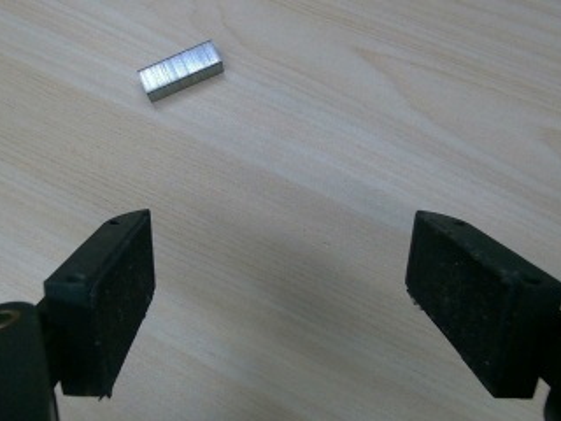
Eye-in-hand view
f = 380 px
distance from camera to the staple strip at (179, 71) - 160 millimetres
the point at (151, 95) camera distance - 161 millimetres
the point at (4, 271) observed depth - 149 millimetres
the point at (446, 274) camera range - 88 millimetres
